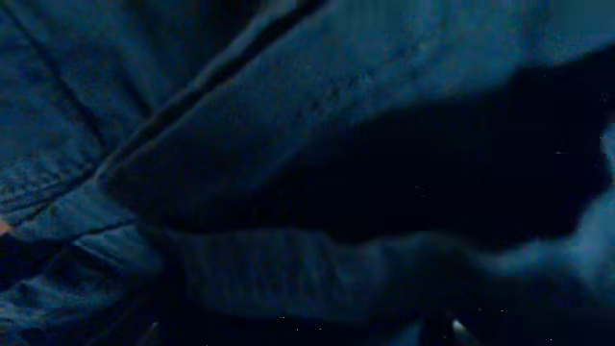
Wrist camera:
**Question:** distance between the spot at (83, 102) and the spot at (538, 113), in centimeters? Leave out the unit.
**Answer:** 15.1

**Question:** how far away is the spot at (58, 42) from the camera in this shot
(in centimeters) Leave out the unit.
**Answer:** 9.9

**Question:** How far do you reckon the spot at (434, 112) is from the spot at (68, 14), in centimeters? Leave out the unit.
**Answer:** 12.0

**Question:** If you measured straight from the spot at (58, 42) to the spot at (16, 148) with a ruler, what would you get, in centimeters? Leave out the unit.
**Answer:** 4.1

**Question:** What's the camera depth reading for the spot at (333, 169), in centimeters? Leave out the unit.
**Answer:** 10.7

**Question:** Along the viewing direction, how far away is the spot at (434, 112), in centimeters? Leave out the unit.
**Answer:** 10.1

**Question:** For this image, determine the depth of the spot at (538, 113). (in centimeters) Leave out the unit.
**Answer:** 10.0

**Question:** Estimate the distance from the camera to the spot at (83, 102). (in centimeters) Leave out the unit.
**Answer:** 10.5

